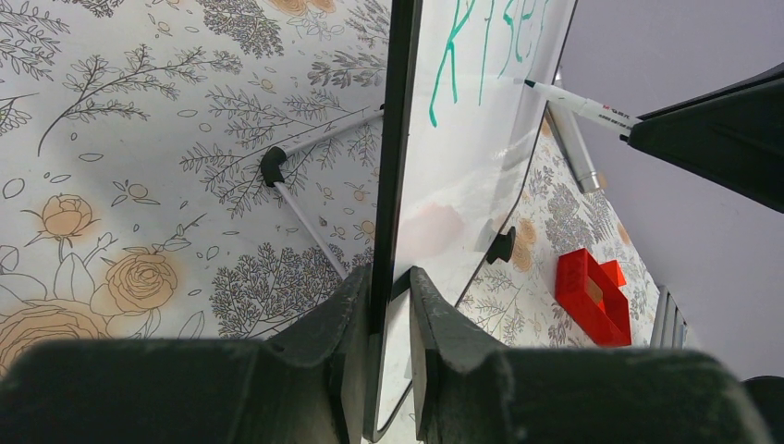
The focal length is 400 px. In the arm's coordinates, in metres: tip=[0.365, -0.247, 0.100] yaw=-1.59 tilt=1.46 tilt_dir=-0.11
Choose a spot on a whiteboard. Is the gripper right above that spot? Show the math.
Whiteboard: pixel (491, 42)
Spot straight below the gripper: (388, 276)
Gap right in the picture ~ -0.008 m, after correcting for the viewing angle (in raw pixels, the point is right of the landing spot)
Gap up in the picture ~ 0.063 m
Picture right, in the arm's axes = (cos(yaw), sin(yaw)) = (cos(-1.59), sin(-1.59)) = (-0.019, -1.000)
Picture up, in the arm's axes = (-sin(yaw), cos(yaw)) = (1.000, -0.019)
Move = gap right * picture right + gap up * picture up = -0.008 * (-0.019, -1.000) + 0.063 * (1.000, -0.019) = (0.063, 0.007) m
Target = tip + move = (0.365, -0.247) + (0.063, 0.007) = (0.428, -0.240) m
Distance to move = sqrt(0.063**2 + 0.007**2) = 0.063 m
Lined up (within 0.02 m)? 0.063 >= 0.02, so no
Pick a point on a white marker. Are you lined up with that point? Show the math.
White marker: pixel (583, 106)
Spot straight below the gripper: (388, 276)
Gap right in the picture ~ 0.093 m
Gap up in the picture ~ 0.112 m
Picture right, in the arm's axes = (cos(yaw), sin(yaw)) = (cos(-1.59), sin(-1.59)) = (-0.019, -1.000)
Picture up, in the arm's axes = (-sin(yaw), cos(yaw)) = (1.000, -0.019)
Move = gap right * picture right + gap up * picture up = 0.093 * (-0.019, -1.000) + 0.112 * (1.000, -0.019) = (0.110, -0.095) m
Target = tip + move = (0.365, -0.247) + (0.110, -0.095) = (0.475, -0.342) m
Distance to move = sqrt(0.110**2 + (-0.095)**2) = 0.145 m
Lined up (within 0.02 m)? 0.145 >= 0.02, so no
